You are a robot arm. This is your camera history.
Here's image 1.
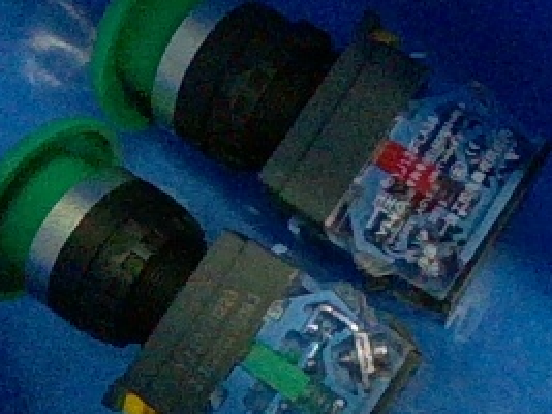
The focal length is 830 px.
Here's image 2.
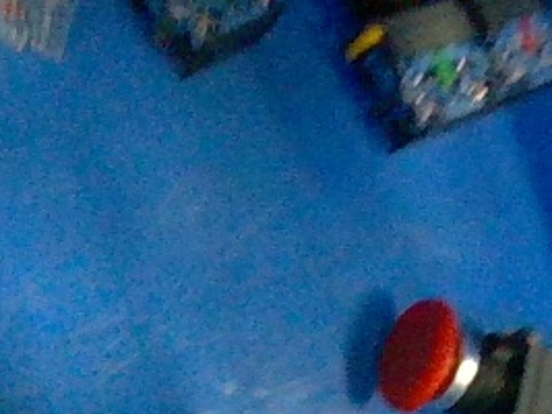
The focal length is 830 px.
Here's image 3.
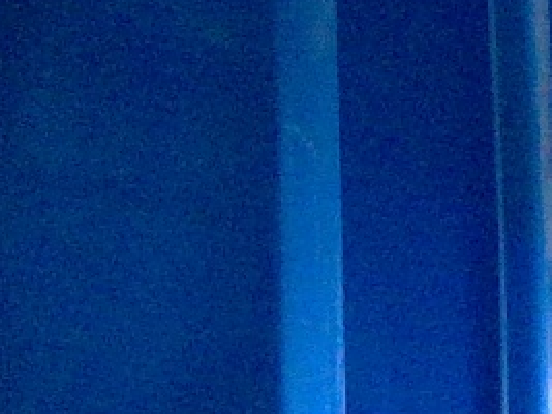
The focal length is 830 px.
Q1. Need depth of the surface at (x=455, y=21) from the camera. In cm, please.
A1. 26.8 cm.

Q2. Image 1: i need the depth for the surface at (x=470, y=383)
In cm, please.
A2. 15.3 cm.

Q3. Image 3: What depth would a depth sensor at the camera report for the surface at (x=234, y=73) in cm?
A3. 17.8 cm.

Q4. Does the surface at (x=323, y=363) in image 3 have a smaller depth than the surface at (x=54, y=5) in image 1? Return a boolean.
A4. True

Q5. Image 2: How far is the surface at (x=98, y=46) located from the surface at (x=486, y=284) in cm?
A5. 15.1 cm.

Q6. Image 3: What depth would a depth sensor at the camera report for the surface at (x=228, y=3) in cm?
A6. 18.1 cm.

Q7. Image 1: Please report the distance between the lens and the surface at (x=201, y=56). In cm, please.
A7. 15.1 cm.

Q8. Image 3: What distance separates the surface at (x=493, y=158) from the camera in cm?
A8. 25.4 cm.

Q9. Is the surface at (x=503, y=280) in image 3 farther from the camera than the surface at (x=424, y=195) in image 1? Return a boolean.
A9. True

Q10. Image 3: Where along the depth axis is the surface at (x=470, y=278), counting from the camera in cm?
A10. 25.6 cm.

